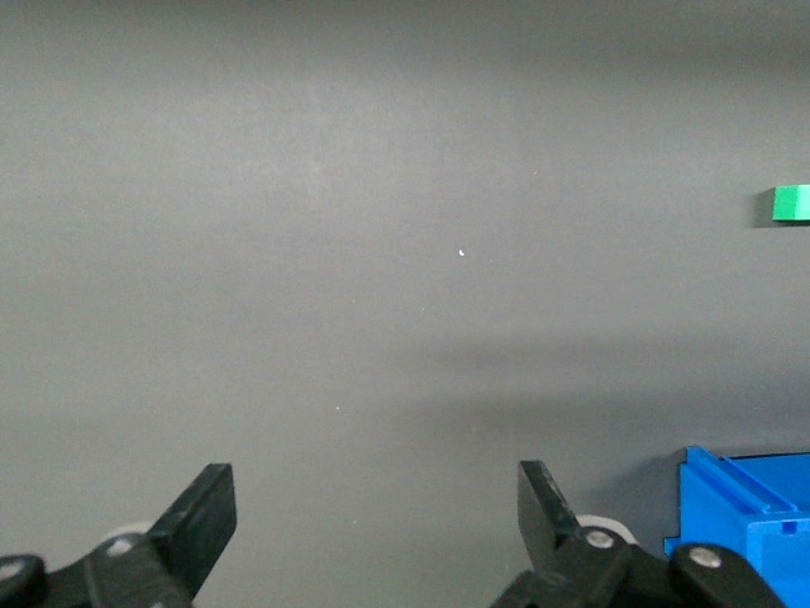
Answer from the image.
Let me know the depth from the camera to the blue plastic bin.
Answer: 43.2 cm
